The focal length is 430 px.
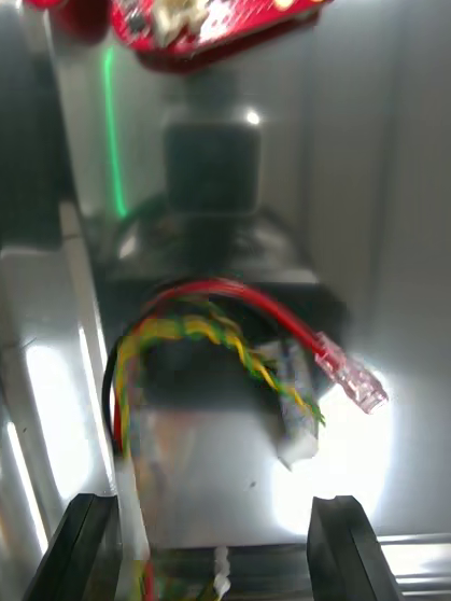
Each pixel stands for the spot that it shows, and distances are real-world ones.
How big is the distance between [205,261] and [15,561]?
0.110 meters

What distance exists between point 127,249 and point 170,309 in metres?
0.017

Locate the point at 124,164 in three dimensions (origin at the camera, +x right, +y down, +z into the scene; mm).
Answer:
(-22, -29, 91)

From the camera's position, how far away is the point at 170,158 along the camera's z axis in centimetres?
9.1

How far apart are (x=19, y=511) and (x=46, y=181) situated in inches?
3.74

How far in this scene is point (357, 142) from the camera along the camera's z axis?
0.297 feet

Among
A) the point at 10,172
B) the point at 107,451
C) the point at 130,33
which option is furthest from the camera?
the point at 107,451

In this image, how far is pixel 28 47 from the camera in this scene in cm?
8.4

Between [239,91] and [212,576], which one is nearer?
[239,91]

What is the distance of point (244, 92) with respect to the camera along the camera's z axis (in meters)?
0.087

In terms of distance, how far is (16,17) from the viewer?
0.082 m

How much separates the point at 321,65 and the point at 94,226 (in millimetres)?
59

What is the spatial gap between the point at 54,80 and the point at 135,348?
61 mm

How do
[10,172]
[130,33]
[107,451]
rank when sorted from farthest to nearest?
[107,451] → [10,172] → [130,33]

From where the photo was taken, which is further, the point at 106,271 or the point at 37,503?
the point at 37,503

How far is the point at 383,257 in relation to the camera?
9.9cm

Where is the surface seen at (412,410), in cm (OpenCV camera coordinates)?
(5.0, 2.9, 11.3)

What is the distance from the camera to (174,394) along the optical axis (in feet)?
0.363

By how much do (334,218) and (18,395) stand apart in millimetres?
91

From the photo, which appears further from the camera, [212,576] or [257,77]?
[212,576]

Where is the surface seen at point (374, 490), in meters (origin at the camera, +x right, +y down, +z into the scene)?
(0.043, 0.055, 0.122)

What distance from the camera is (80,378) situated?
4.29 inches

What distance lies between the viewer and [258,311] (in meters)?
0.103
